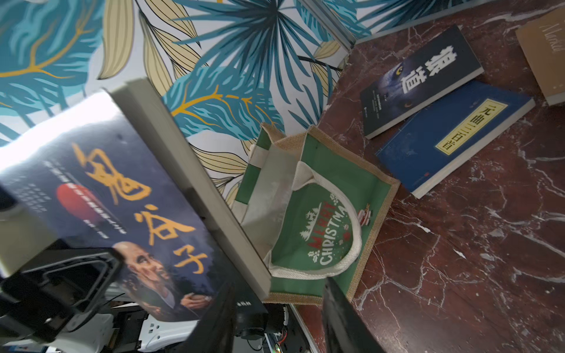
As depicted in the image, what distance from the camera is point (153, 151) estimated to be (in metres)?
0.119

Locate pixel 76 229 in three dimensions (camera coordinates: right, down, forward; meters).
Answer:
(-0.166, 0.043, 0.165)

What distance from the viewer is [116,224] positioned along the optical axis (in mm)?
155

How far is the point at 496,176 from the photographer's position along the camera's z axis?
28.2 centimetres

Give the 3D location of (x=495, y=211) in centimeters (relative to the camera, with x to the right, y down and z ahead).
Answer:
(29.9, 4.8, 27.1)

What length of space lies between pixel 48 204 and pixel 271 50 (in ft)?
2.029

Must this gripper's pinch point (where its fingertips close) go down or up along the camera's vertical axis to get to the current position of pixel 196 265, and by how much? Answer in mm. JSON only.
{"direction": "down", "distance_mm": 22}

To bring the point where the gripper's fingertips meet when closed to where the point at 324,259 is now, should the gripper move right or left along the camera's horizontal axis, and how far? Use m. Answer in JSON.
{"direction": "right", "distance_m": 0.080}

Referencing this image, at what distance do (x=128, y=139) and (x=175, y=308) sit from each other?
18.1 centimetres

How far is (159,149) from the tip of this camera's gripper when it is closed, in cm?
9.9

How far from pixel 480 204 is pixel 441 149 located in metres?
0.096

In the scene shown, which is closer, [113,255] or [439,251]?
[113,255]

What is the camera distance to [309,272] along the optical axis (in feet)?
0.953

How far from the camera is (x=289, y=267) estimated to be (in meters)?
0.298

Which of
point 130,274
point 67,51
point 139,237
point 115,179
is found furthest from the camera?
point 67,51

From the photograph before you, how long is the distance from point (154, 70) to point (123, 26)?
0.318 ft

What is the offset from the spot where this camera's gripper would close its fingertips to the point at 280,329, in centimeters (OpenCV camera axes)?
(0.6, 29.4, 37.6)

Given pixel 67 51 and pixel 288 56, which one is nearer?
pixel 67 51

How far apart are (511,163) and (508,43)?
19.8cm

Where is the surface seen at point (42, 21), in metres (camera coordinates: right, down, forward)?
(-0.484, -0.291, 0.408)

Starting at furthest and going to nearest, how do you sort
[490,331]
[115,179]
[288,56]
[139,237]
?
[288,56], [490,331], [139,237], [115,179]

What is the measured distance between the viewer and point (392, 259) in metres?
0.352

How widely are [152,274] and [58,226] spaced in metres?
0.083

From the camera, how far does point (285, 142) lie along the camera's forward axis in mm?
337

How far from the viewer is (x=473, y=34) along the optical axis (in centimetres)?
37.1

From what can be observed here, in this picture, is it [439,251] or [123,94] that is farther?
[439,251]

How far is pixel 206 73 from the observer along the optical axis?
558 mm
